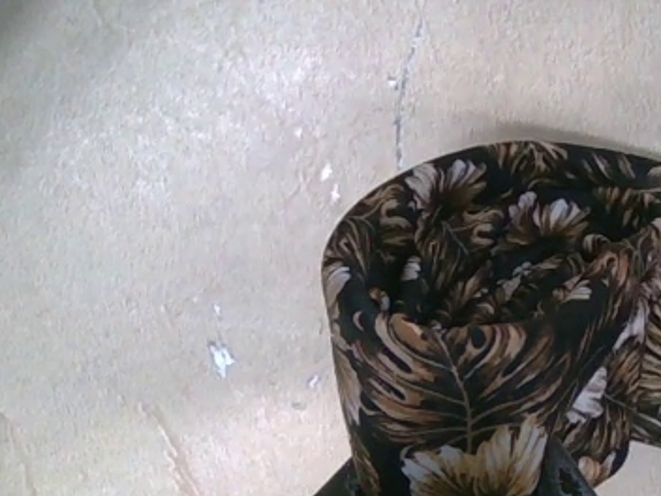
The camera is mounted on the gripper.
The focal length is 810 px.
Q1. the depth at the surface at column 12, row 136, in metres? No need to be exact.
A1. 0.20

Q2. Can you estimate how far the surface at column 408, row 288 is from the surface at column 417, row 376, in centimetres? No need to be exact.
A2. 4

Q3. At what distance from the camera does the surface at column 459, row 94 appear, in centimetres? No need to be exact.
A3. 18

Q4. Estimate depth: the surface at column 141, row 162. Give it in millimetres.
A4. 196

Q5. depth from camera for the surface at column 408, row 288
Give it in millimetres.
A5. 133

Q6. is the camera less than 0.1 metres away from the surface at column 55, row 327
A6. nope

